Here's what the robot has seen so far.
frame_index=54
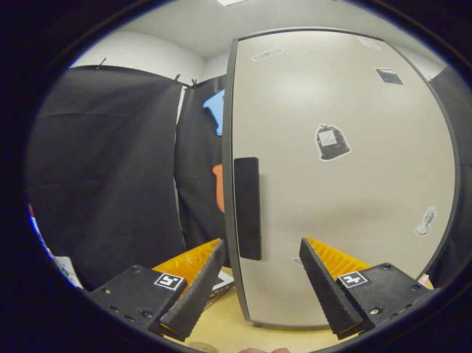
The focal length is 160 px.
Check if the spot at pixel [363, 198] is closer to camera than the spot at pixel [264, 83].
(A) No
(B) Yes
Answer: B
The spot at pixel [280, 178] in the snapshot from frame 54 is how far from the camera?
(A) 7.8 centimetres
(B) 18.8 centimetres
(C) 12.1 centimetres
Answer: B
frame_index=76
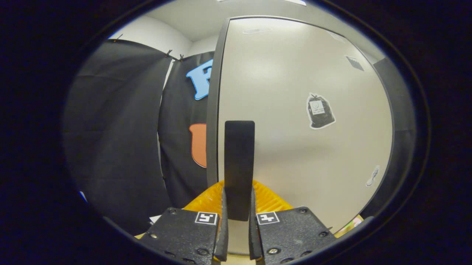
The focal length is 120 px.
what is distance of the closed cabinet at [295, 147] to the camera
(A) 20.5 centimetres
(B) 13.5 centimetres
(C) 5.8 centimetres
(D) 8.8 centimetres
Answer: B
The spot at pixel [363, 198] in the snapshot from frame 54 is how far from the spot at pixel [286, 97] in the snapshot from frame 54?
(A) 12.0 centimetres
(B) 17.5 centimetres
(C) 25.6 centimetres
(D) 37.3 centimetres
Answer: B
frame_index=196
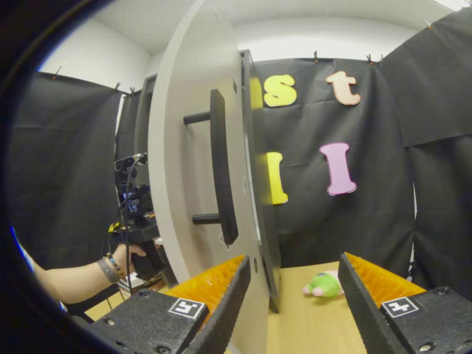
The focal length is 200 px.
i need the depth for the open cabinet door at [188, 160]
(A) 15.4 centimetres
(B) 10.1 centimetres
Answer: A
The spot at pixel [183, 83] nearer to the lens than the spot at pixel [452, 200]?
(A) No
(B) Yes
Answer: B
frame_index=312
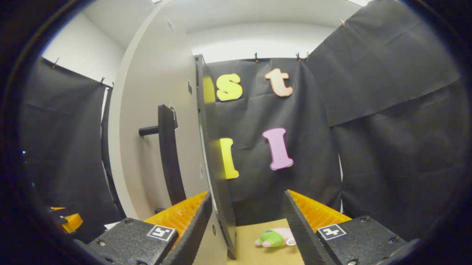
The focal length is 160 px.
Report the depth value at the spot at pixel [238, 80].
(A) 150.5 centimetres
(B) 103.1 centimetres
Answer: B
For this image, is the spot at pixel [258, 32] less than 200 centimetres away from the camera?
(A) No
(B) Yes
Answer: B
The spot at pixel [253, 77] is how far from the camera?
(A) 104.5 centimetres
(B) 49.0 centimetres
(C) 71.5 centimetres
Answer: A
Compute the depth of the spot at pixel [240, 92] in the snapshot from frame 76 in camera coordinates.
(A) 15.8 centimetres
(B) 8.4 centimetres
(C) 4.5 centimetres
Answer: A
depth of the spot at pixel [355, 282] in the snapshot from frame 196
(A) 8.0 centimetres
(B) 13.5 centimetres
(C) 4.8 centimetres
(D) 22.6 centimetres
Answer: A
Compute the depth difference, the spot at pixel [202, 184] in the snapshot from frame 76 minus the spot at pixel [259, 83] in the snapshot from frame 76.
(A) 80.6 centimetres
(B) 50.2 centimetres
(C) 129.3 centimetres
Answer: B
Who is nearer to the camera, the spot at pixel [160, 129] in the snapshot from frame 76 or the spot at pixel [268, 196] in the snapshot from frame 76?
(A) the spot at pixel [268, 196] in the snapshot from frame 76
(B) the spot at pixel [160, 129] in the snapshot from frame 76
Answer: A
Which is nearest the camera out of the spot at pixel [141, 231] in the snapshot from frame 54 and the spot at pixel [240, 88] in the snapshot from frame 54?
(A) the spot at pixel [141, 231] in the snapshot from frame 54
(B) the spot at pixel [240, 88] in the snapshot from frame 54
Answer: B
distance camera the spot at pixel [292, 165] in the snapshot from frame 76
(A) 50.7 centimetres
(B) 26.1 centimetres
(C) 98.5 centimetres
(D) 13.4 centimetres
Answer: D
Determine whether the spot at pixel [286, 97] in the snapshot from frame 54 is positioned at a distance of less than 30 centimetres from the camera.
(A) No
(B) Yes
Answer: B
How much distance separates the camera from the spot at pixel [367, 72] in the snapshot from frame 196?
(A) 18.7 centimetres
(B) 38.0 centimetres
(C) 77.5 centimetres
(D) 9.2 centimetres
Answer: C
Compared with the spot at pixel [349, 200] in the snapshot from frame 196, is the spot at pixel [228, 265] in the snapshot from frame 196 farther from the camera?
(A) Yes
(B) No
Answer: B
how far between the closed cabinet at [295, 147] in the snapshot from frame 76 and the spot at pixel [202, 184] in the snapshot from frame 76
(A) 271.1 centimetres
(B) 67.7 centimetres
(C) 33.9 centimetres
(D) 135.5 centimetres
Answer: B
